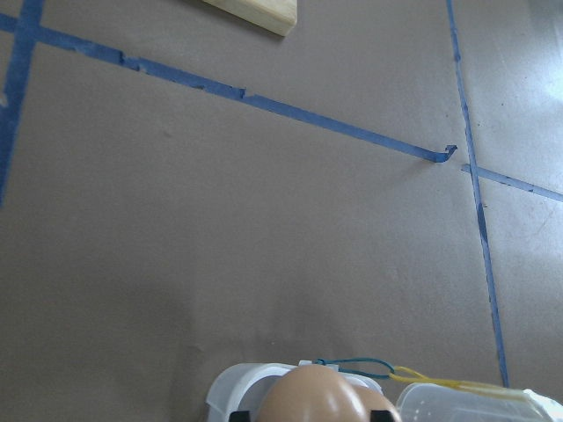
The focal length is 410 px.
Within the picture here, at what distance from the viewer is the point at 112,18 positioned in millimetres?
245

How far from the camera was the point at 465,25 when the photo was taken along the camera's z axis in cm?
48.7

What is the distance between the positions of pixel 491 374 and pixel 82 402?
1.070ft

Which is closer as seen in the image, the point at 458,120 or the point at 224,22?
the point at 224,22

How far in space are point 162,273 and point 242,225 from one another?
0.194ft

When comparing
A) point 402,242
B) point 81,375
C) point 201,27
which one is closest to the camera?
point 81,375

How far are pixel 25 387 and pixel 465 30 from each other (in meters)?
0.538

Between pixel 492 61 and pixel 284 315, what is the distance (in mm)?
432

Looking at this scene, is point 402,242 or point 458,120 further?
point 458,120

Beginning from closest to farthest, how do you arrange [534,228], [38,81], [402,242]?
1. [38,81]
2. [402,242]
3. [534,228]

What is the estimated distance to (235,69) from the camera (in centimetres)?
28.6

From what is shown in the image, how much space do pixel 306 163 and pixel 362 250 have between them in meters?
0.079

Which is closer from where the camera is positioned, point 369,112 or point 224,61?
point 224,61

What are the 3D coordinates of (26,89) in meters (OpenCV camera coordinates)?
(-0.132, -0.064, 0.210)

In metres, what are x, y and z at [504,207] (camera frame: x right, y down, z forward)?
(0.236, -0.006, 0.434)

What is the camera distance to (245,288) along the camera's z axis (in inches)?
9.84

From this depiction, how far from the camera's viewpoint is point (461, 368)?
33.7 centimetres

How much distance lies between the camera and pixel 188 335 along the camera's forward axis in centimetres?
22.4

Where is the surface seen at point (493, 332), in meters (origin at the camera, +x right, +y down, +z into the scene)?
(0.193, 0.109, 0.372)

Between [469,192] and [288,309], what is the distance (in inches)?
9.63

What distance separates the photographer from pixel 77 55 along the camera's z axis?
22.9 cm

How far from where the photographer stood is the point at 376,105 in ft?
1.182

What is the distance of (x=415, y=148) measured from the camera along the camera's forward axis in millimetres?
376
